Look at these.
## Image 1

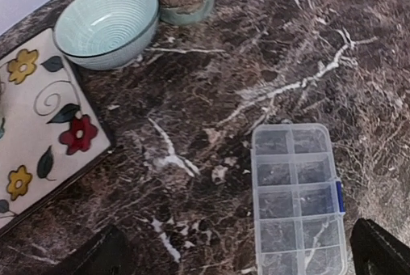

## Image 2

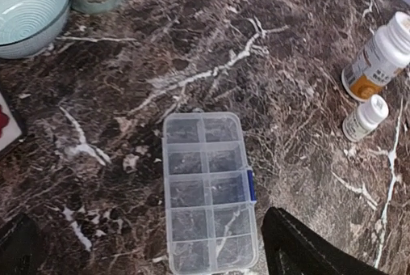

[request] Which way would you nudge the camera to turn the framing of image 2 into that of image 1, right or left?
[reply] Left
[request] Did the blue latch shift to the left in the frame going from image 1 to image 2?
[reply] Yes
